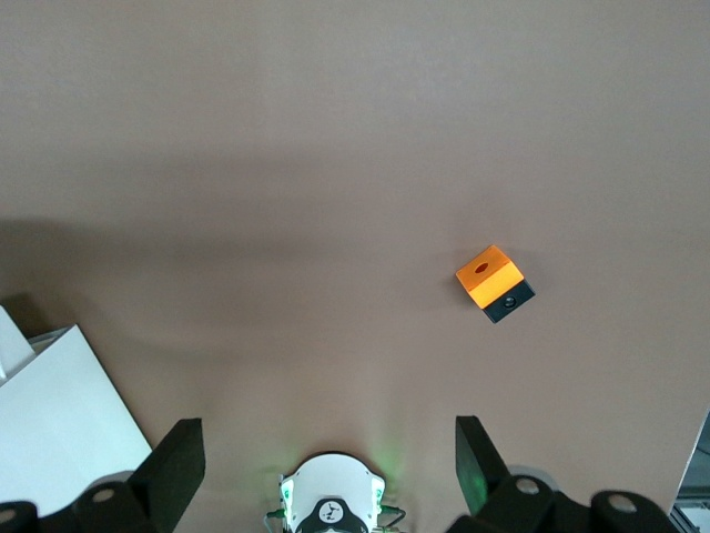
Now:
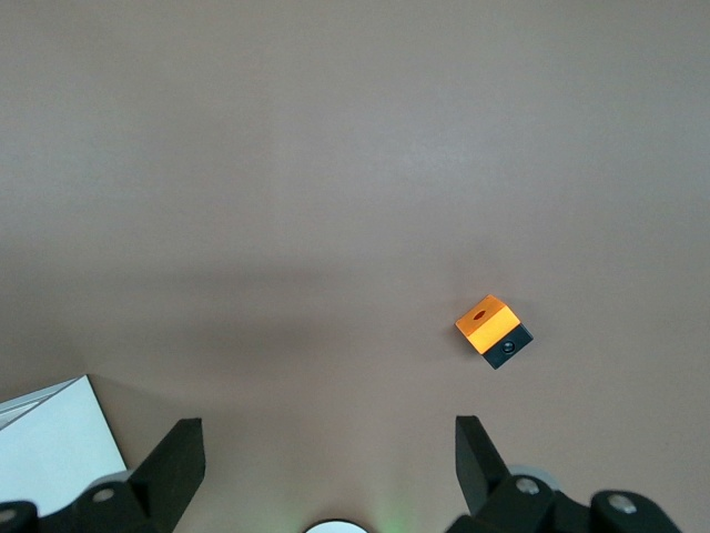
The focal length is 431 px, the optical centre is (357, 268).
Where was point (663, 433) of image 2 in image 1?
[649, 377]
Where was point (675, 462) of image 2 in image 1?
[654, 402]
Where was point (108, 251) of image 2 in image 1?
[86, 196]
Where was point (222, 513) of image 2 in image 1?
[224, 446]
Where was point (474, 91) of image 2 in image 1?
[493, 15]
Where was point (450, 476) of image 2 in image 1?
[442, 415]
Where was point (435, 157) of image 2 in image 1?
[444, 94]
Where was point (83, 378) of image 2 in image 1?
[74, 327]
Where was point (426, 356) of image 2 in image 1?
[424, 306]
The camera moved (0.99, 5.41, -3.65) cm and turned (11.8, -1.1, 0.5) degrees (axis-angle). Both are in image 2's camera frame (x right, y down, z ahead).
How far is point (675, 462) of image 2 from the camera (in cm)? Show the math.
Match in image 1: (654, 402)
Lens distortion: small
With the camera's turn undone = (654, 402) rotated by (-11.8, 1.1, -0.5) degrees = (697, 507)
Shift in y = 507 - 462 = 45 px
Pixels from centre = 507 - 268 = 239 px
Depth = (focal length * move down - pixels from centre * move ahead) / shift = (431 * 5.41 - 239 * (-3.65)) / 45 = (2331.71 - (-872.35)) / 45 = 3204.06 / 45 = 71.2 cm
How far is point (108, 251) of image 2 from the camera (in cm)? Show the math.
Match in image 1: (86, 196)
Lens distortion: small
With the camera's turn undone = (86, 196) rotated by (-11.8, 1.1, -0.5) degrees = (100, 288)
Shift in y = 288 - 251 = 37 px
Pixels from centre = 288 - 268 = 20 px
Depth = (focal length * move down - pixels from centre * move ahead) / shift = (431 * 5.41 - 20 * (-3.65)) / 37 = (2331.71 - (-73)) / 37 = 2404.71 / 37 = 65.0 cm
